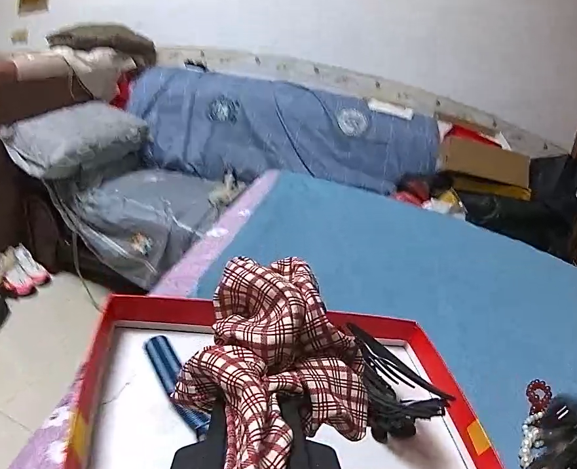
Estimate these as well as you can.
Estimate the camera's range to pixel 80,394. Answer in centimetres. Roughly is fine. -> 20cm
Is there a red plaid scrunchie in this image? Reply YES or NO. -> YES
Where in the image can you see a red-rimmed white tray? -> 429,354
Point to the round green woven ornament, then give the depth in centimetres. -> This image doesn't seem to have a round green woven ornament in it.
